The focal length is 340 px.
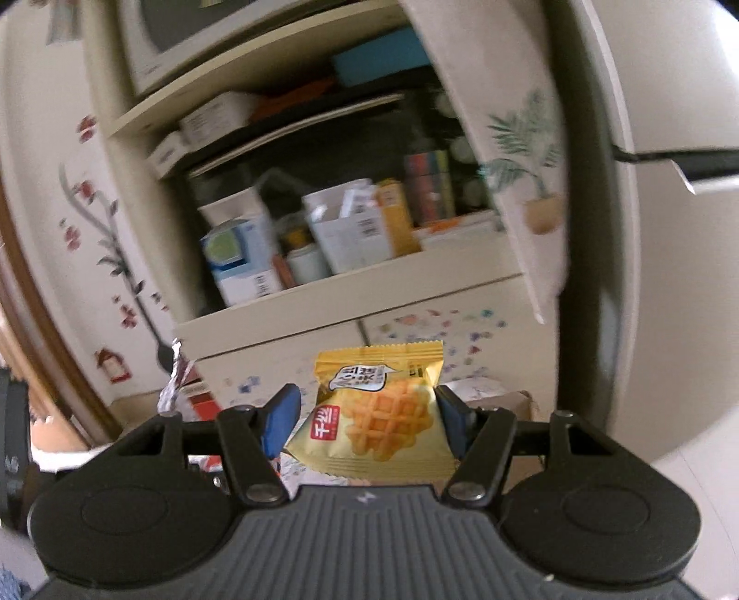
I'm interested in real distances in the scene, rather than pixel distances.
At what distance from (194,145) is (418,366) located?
49.5 cm

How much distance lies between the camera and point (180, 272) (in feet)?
1.559

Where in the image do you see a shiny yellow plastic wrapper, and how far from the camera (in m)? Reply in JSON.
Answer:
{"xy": [377, 416], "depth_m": 0.119}

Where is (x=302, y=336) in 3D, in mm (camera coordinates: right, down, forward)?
(-83, 34, 450)

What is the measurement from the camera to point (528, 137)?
304 mm

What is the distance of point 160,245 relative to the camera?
1.441 feet

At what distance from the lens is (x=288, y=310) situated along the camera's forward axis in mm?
435

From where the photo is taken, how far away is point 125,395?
3.799 feet

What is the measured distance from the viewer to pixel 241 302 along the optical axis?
1.480 ft

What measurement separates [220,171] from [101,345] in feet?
3.560

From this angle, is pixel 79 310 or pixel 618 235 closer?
pixel 618 235

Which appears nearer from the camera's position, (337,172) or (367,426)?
(367,426)

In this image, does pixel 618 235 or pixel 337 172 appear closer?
pixel 618 235

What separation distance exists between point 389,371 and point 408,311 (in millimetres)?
300

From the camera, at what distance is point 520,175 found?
32.4 centimetres

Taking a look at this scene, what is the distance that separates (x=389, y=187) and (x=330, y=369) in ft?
1.028

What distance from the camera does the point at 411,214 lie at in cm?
45.4

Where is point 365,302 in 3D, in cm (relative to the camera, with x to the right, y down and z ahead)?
(0.0, -1.1, 42.8)
